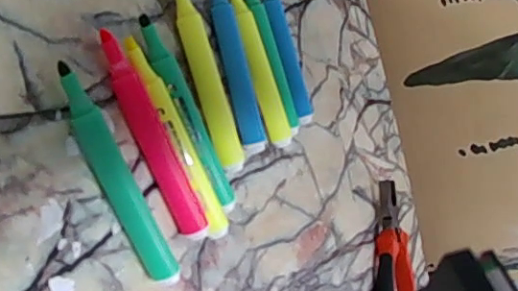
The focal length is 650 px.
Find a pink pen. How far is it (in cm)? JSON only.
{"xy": [153, 137], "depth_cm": 32.5}
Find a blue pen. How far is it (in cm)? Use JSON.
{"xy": [272, 5], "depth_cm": 48.4}
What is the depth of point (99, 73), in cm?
31.8
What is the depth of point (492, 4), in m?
0.734
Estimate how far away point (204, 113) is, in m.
0.384
